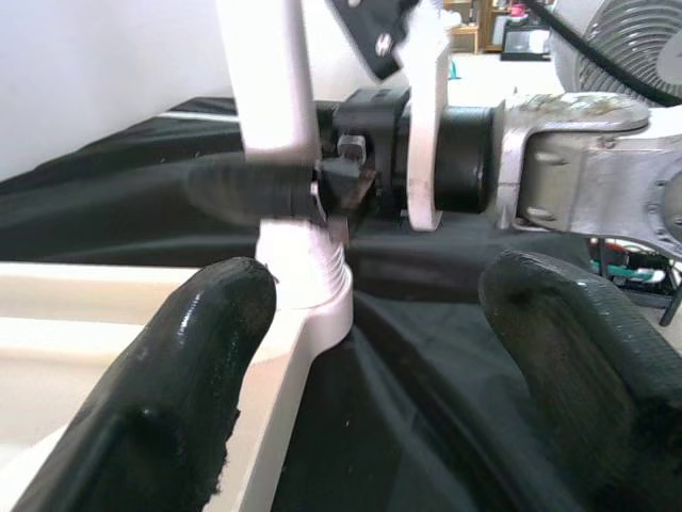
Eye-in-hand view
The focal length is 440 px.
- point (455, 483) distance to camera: 9.1 inches.
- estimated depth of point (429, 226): 7.7 inches.
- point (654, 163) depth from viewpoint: 6.0 inches.
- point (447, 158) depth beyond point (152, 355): 4.1 inches.
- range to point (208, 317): 2.9 inches.
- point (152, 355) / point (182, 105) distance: 35.1 inches.
